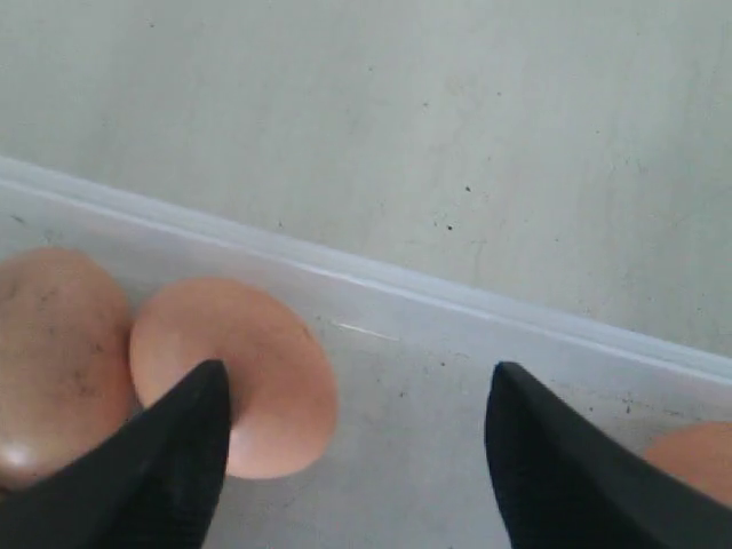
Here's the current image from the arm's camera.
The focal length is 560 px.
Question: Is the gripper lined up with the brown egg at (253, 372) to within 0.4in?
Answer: No.

